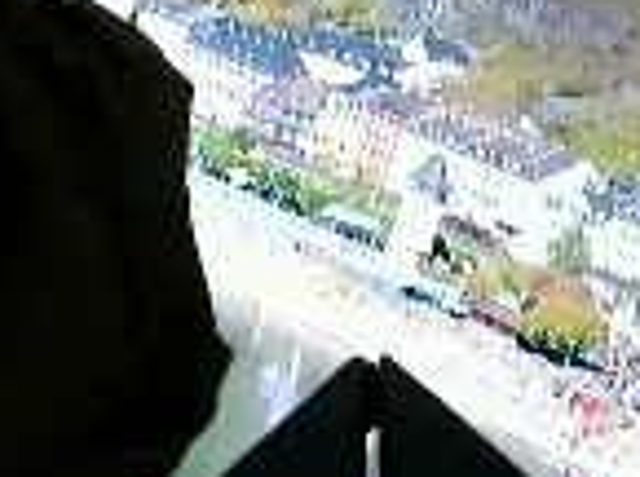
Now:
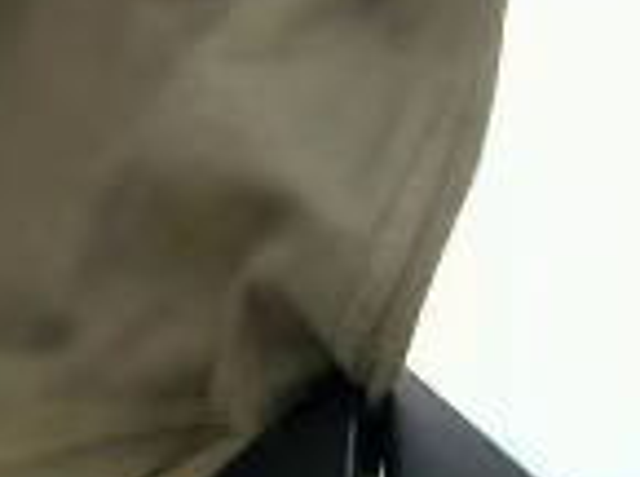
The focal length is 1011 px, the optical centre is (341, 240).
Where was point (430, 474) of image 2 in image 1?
on the gripper
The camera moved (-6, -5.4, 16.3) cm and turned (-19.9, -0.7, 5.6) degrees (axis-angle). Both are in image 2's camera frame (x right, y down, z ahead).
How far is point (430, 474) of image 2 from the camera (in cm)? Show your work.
Match in image 1: it moves with the camera, so can't triangulate
Depth ≈ 12.1 cm
